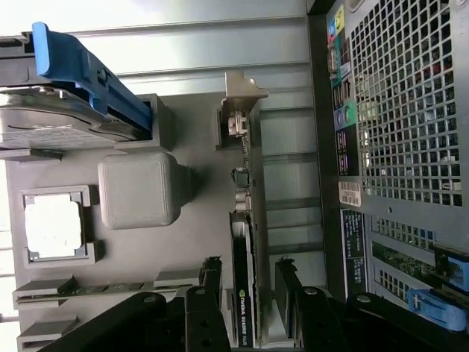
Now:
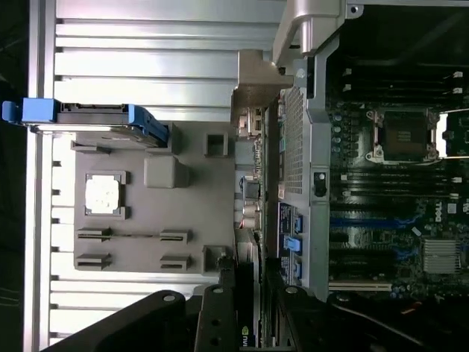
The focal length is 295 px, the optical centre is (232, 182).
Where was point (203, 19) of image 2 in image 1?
out of view
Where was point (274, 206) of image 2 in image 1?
[335, 216]
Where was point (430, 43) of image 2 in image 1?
out of view
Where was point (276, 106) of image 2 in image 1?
[323, 57]
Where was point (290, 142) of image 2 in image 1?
[379, 107]
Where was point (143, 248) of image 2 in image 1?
hidden
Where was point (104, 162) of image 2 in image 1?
[51, 173]
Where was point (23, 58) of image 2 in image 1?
out of view
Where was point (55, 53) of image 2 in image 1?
out of view
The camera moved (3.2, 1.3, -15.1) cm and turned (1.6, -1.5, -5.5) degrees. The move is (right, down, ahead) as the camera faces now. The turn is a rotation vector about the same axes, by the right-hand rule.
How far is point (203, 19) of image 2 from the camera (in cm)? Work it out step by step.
In image 1: out of view, so can't triangulate
Estimated depth: about 40.8 cm
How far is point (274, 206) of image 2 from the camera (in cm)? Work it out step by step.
In image 1: (335, 216)
Lens distortion: small
Without the rotation = (335, 216) rotated by (-1.6, 1.5, 5.5) degrees = (340, 235)
Shift in x = 340 - 274 = 66 px
Pixels from centre = 340 - 232 = 108 px
Depth = (focal length * move right - pixels from centre * move ahead) / shift = (295 * 3.2 - 108 * (-15.1)) / 66 = (944 - (-1630.8)) / 66 = 2574.8 / 66 = 39.0 cm
